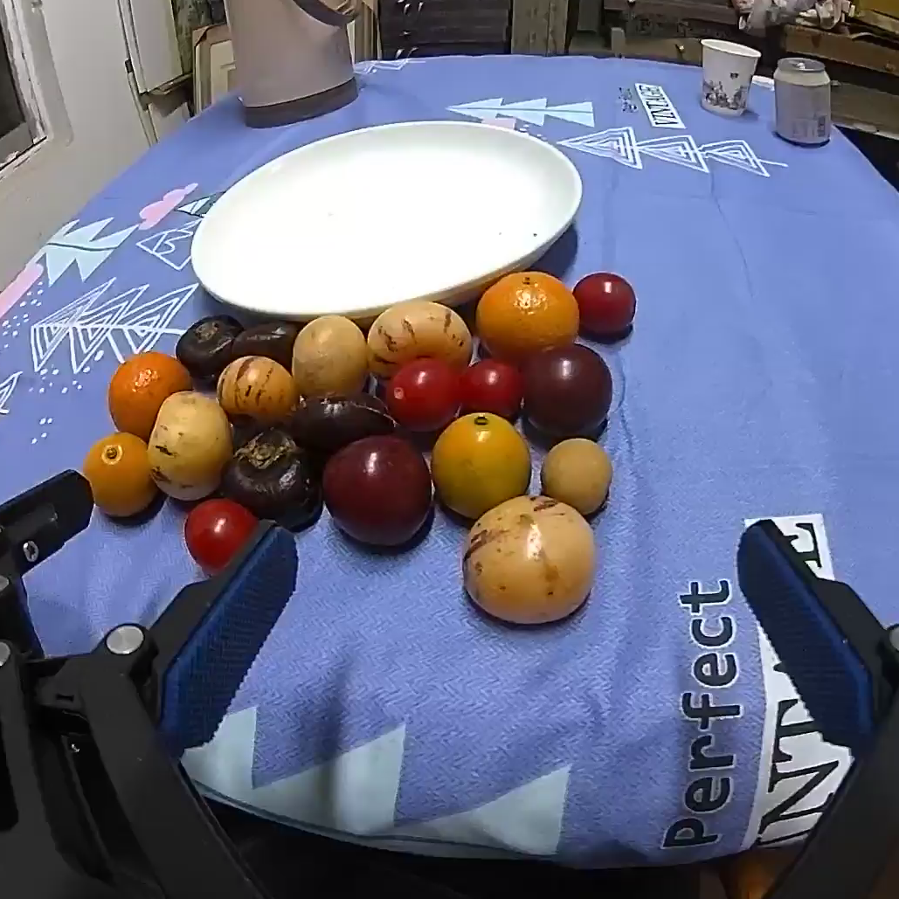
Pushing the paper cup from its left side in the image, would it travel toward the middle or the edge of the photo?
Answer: The edge.
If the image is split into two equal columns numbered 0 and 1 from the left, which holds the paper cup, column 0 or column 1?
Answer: Column 1.
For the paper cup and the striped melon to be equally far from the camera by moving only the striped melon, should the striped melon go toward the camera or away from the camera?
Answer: Away from the camera.
